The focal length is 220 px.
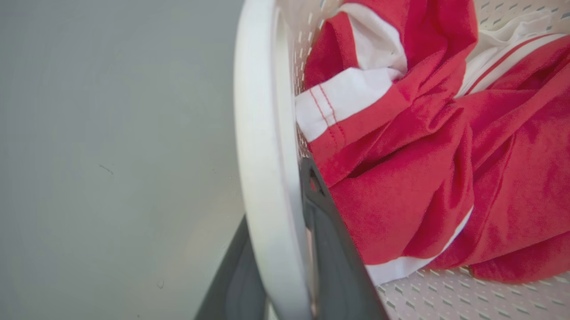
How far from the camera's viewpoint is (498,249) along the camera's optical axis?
116 mm

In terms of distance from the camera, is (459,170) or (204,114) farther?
(204,114)

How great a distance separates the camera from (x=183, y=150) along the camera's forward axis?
0.207 meters

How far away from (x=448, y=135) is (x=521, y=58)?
0.105 m

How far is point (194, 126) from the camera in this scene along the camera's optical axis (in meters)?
0.208

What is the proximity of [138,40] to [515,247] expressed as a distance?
33.4 cm

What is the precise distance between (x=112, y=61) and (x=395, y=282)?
30.9 cm

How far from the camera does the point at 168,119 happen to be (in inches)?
8.22

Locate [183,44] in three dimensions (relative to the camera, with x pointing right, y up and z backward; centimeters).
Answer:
(-9.9, 10.6, -21.0)

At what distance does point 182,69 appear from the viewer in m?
0.210

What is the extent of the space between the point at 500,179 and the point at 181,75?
257 mm

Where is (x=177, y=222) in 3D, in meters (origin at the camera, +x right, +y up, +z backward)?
(-0.102, -0.067, -0.205)

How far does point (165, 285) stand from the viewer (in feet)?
0.665

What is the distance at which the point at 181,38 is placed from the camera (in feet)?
0.689

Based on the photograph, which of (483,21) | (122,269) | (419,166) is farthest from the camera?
(122,269)

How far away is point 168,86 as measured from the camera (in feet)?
0.689

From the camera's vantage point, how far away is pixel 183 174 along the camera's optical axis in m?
0.206

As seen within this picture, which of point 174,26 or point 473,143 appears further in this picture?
point 174,26

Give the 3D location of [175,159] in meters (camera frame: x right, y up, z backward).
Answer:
(-0.104, -0.007, -0.207)

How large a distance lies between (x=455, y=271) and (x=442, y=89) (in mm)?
131

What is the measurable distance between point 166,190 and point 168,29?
15.9 centimetres

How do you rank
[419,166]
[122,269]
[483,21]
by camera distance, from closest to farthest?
[419,166] < [483,21] < [122,269]

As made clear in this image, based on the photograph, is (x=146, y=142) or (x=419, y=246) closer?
(x=419, y=246)
